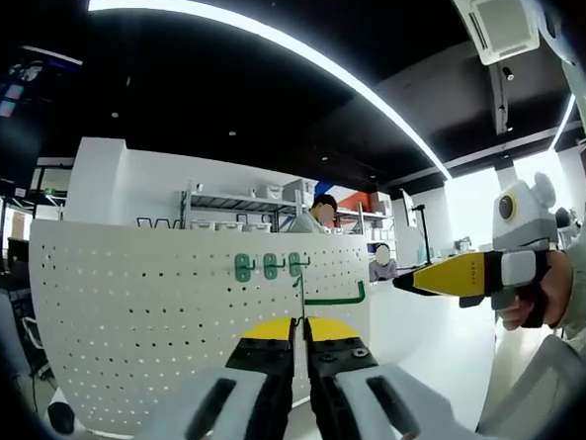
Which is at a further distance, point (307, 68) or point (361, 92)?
point (307, 68)

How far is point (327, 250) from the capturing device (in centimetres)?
43.4

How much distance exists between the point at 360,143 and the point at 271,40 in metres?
2.56

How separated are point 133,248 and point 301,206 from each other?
2.82 meters

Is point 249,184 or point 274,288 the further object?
point 249,184

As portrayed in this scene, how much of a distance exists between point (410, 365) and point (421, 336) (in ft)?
0.66

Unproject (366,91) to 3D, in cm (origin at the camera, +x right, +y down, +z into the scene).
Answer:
(72.0, -127.3, 170.0)

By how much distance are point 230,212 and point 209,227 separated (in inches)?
33.81

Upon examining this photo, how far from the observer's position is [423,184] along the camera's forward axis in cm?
472.9

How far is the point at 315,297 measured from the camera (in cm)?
39.3

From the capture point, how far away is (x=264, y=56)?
161.9 cm

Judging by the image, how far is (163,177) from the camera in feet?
7.90

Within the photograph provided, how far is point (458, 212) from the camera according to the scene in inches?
161.13

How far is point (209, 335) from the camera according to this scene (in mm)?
259

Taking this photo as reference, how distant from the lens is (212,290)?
0.28m

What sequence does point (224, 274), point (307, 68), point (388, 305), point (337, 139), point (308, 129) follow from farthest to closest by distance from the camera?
point (337, 139), point (308, 129), point (307, 68), point (388, 305), point (224, 274)

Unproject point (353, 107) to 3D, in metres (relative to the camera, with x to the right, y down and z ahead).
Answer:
(0.810, -1.523, 2.456)

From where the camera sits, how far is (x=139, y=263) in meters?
0.22

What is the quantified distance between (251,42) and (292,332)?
2.23 meters

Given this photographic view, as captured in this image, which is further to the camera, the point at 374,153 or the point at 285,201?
the point at 374,153

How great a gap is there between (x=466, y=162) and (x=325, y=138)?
385.3cm

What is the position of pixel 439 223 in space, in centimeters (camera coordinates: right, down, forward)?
(375.9, 10.5, 443.8)

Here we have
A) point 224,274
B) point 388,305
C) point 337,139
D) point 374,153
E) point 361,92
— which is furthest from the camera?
point 374,153
